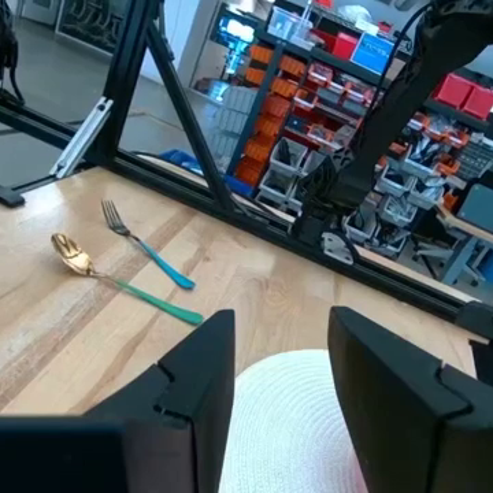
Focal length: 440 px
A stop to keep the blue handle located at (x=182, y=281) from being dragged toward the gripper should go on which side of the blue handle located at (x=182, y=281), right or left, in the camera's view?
Right
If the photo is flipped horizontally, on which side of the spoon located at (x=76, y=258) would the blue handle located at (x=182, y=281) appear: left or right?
Left
